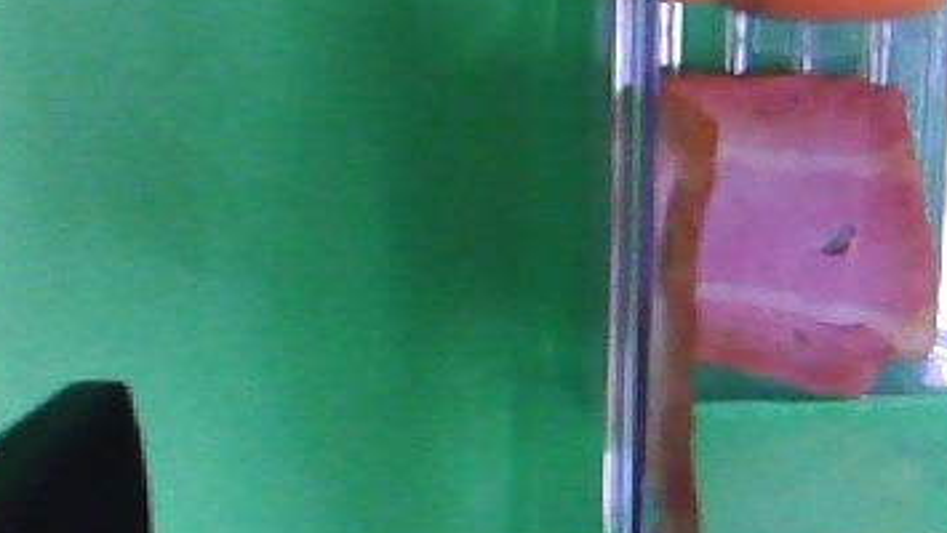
Question: how much further does the gripper need to advance to be level with the bacon strip at pixel [801, 235]
(in mm) Just the number.
Answer: 84

Question: need to line the fingers up with the bacon strip at pixel [801, 235], which way, left or right?
Answer: right

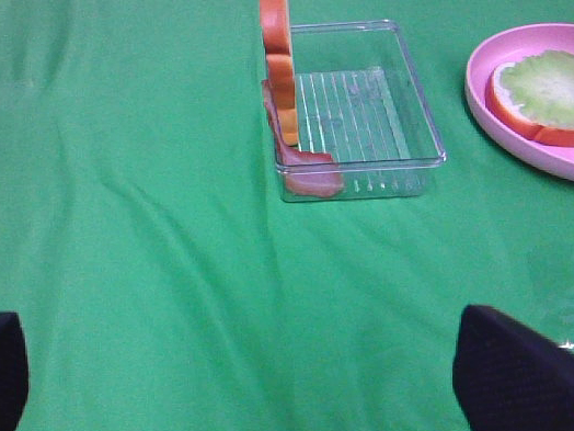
Question: how much further does the gripper need to advance to be level with the plate at pixel [484, 113]
(in mm) Just the number.
Answer: 372

Question: need to line the fingers up with the plate at pixel [484, 113], which way, left or right?
Answer: right

